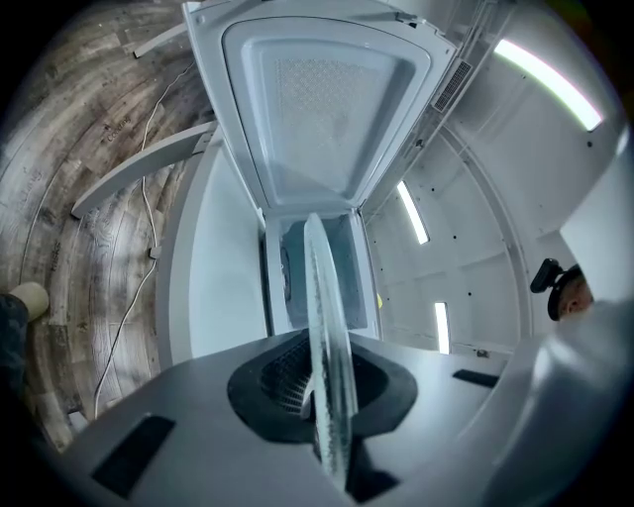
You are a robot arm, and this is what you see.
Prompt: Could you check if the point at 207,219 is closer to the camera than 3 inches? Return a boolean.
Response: False

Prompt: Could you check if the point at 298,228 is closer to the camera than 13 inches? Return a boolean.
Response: False

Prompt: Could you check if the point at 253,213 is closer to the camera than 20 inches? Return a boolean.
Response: True

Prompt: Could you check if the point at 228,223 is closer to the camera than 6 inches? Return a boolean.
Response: False

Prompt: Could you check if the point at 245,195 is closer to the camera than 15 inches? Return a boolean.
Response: True

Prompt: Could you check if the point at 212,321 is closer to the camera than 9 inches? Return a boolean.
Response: True

